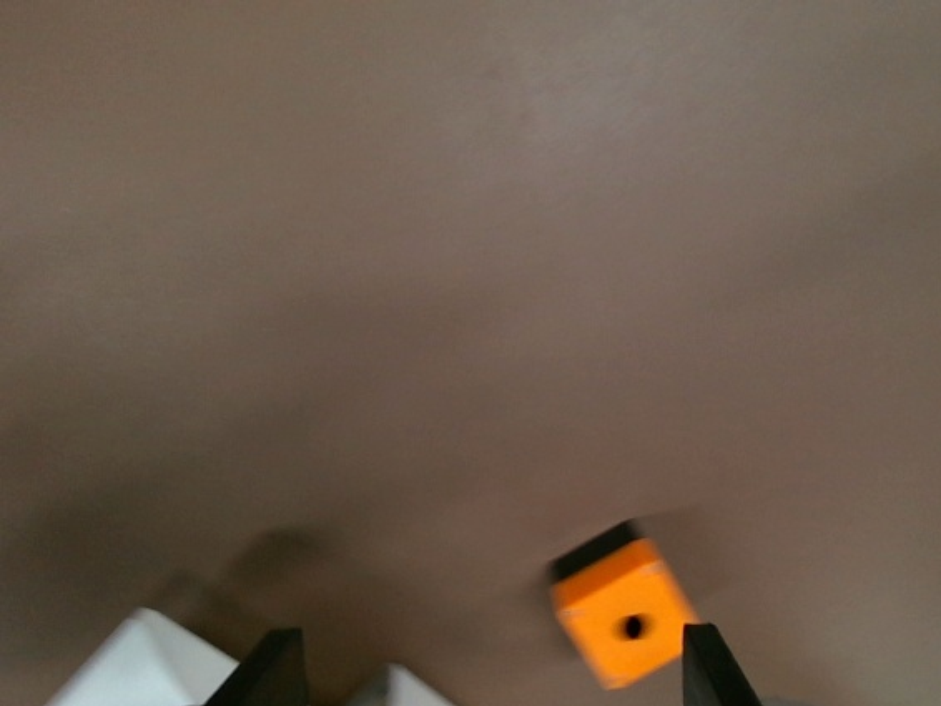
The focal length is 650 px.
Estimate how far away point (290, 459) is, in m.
0.438
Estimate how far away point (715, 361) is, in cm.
45.3
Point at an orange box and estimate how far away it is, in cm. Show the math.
Location: (622, 607)
Edge pixels: (585, 545), (657, 669)
Size in the image = √((657 - 585)² + (669 - 545)²) = 143 px
True size ≈ 9.8 cm
Depth = focal length × true size / size in the image = 650 × 9.8 / 143 = 44.5 cm
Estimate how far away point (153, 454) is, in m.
0.426
